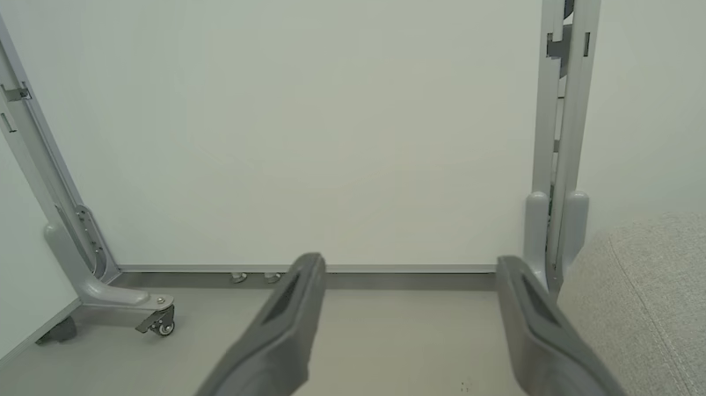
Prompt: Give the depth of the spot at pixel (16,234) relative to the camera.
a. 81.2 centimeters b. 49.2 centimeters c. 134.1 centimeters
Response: a

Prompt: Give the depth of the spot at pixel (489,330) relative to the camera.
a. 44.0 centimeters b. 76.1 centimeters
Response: b

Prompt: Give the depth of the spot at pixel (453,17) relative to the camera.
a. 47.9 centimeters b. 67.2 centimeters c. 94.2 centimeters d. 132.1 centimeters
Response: b

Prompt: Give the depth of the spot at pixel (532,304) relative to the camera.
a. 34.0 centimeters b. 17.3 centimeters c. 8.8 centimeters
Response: c

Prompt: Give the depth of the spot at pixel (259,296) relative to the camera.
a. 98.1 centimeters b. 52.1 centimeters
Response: a

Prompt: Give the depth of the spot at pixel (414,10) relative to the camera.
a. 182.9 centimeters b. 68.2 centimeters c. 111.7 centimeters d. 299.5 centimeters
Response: b

